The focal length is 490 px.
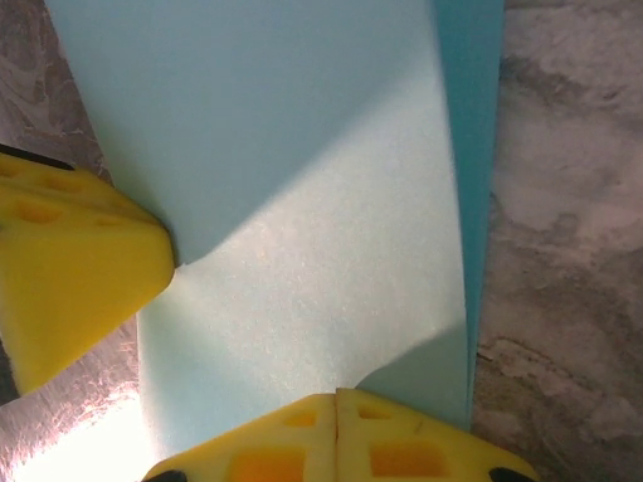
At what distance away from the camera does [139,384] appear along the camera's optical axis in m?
0.154

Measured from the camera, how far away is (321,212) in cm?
8.6

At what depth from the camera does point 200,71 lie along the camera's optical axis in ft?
0.322

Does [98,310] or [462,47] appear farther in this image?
[98,310]

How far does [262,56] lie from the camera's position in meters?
0.086

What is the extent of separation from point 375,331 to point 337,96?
0.040 meters

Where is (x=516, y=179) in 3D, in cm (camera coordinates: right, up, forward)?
(2.6, 0.8, 6.3)

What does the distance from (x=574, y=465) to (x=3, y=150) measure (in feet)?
0.460

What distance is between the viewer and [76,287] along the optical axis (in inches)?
4.00

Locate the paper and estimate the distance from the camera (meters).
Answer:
[308, 254], 0.091 meters

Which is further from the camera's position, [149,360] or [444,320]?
[149,360]

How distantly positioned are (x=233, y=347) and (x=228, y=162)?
0.043 m

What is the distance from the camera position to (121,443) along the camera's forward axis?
17.5 cm

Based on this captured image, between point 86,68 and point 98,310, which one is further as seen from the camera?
point 86,68

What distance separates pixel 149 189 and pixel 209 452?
0.239 feet

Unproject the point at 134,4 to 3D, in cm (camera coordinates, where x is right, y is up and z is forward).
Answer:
(-4.2, 5.3, 10.9)

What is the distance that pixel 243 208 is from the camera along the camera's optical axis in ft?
0.327

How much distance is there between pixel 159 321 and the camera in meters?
0.136
